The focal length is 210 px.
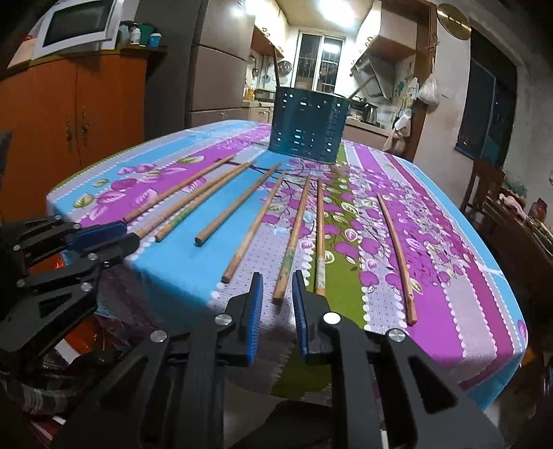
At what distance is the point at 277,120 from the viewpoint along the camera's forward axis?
1.280ft

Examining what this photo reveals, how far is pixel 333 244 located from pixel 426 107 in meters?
1.63

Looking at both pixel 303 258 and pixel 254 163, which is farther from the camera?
pixel 254 163

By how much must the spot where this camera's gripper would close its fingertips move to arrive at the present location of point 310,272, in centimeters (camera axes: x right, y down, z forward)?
(2.4, -0.2, 3.3)

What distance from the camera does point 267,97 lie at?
2.67 metres

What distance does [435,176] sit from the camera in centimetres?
133.5

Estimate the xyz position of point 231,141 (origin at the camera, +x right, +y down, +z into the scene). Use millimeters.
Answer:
(-110, -205, 464)

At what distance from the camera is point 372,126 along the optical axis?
151.8 centimetres

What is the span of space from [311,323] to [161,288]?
112mm

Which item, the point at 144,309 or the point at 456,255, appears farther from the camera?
the point at 456,255

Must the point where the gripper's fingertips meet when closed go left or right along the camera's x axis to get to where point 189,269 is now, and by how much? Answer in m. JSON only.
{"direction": "left", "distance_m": 0.067}

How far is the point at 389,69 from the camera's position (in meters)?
1.61

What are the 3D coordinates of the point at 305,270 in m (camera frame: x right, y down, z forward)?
(0.021, 0.033, 0.163)

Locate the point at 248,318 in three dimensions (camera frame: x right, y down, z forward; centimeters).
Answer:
(-1.2, 3.5, 7.7)

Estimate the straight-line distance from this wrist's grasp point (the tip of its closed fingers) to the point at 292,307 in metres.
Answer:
0.02

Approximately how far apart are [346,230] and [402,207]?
15.6 cm

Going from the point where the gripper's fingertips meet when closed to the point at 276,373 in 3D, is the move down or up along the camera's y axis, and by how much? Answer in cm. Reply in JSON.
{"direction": "down", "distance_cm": 7.3}

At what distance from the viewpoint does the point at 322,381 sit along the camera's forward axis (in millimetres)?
129

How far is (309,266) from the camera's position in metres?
0.17

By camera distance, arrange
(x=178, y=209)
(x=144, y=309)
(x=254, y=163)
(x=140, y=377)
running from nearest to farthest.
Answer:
(x=140, y=377) < (x=144, y=309) < (x=178, y=209) < (x=254, y=163)

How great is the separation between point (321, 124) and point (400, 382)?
16.05 inches

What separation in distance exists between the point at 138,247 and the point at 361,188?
1.058ft

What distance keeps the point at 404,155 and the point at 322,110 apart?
4.635 feet

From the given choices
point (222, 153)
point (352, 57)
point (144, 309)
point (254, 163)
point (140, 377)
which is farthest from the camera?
point (352, 57)

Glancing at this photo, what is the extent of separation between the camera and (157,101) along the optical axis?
2.741 ft

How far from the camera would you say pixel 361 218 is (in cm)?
24.4
